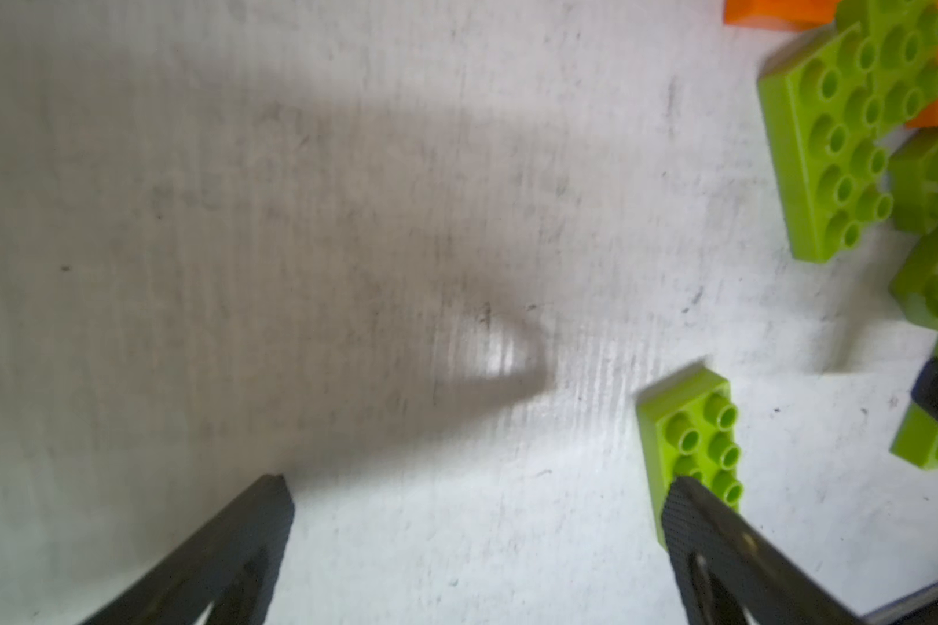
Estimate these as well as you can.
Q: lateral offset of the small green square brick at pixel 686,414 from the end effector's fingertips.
About 6.8 cm right.

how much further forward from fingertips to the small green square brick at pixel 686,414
3.1 cm from the fingertips.

